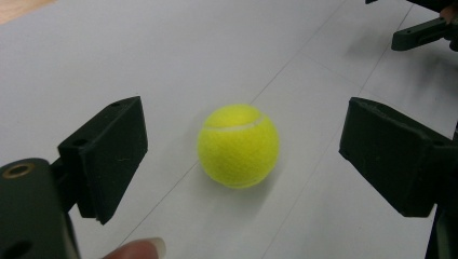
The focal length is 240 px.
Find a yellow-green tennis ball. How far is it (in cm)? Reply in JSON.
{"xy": [238, 142], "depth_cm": 16.3}
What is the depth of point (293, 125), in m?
0.250
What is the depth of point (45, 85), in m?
0.243
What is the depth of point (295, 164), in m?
0.227
